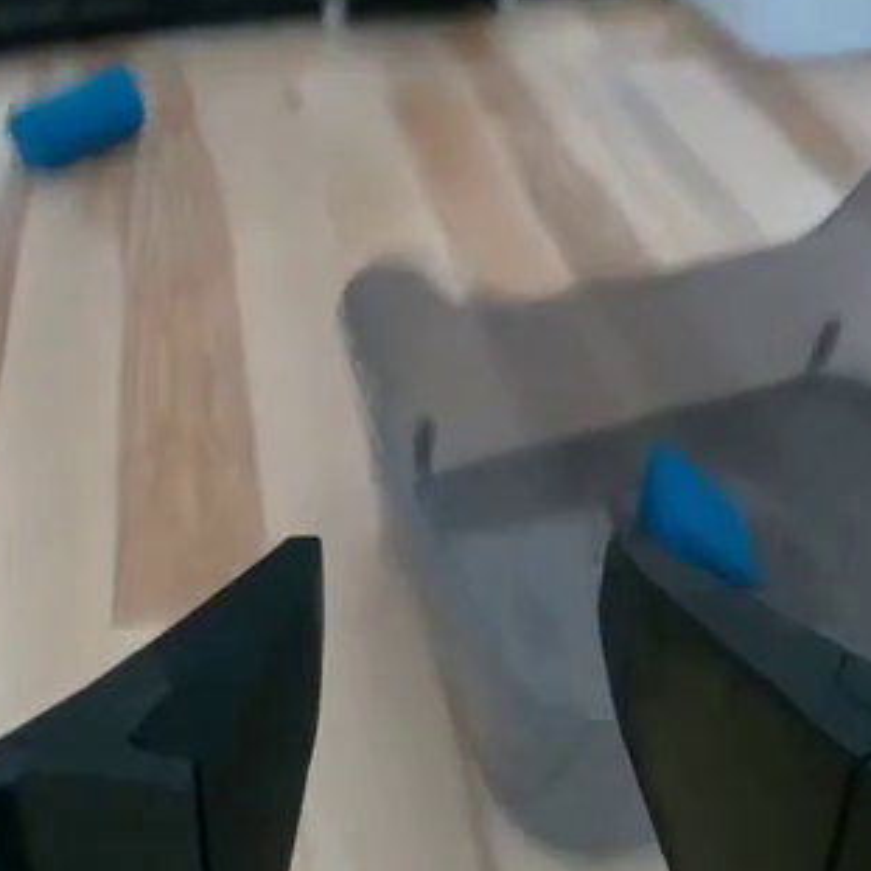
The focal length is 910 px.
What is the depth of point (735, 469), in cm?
28.8
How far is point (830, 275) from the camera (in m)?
0.275
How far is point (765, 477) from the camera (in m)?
0.285
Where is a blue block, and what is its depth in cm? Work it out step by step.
Pixel: (82, 121)
Edges: (19, 151), (137, 94)
Size in the image = sqrt((137 - 19)^2 + (151 - 94)^2) = 131 px
True size: about 6.2 cm
Distance = focal length * true size / size in the image = 910 * 6.2 / 131 = 43.1 cm
